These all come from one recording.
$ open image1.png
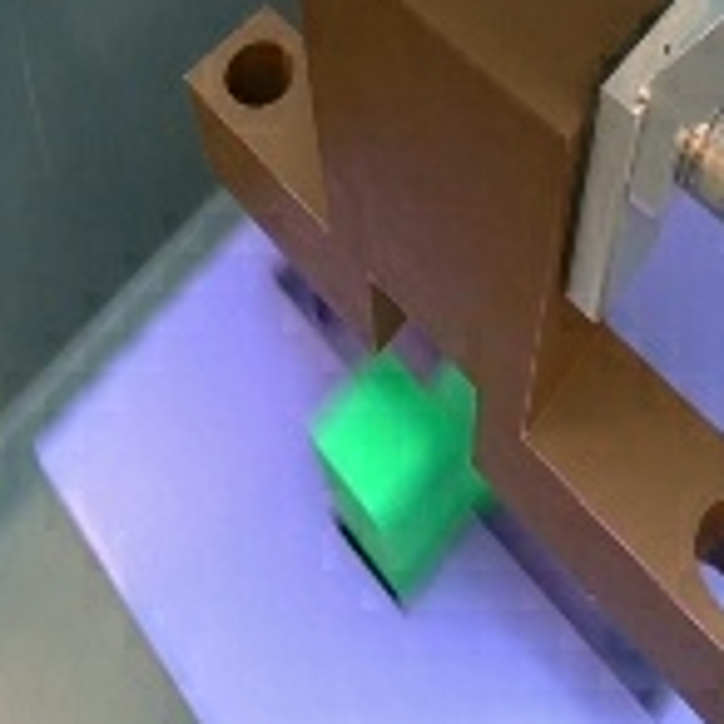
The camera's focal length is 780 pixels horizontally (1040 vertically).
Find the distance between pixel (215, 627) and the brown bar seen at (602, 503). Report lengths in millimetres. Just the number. 150
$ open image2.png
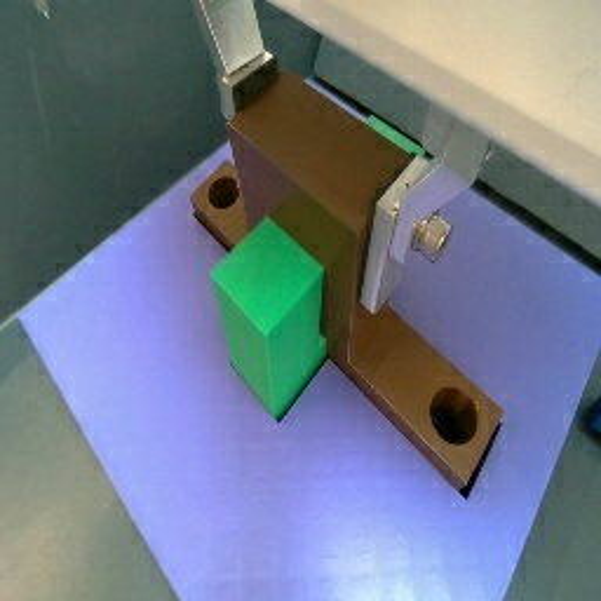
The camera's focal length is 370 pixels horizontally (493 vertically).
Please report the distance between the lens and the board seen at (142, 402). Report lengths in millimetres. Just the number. 169
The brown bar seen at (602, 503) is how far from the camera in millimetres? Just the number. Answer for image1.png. 160
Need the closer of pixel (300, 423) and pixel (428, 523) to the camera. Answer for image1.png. pixel (428, 523)
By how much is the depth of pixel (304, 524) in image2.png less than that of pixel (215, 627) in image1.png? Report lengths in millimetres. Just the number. 118
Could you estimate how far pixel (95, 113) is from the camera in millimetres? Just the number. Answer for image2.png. 253
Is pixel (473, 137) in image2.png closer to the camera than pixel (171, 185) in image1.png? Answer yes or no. yes
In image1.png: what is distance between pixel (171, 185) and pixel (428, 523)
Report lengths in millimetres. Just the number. 207
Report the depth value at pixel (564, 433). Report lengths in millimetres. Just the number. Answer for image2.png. 162
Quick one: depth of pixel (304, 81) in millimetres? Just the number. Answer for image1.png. 212
